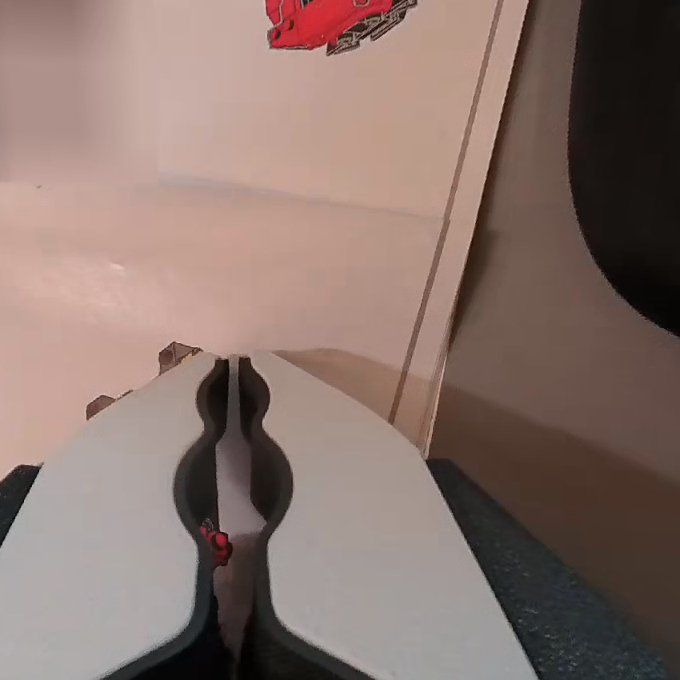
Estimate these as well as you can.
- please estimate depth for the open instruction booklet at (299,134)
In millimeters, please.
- Approx. 165 mm
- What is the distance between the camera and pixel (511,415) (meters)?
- Approx. 0.141 m
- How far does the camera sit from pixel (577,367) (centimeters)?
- Approx. 14.4 cm
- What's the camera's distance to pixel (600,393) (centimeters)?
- Approx. 14.2 cm
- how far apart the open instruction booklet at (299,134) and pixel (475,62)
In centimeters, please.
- Approx. 4.4 cm
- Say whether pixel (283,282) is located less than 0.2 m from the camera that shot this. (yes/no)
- Yes
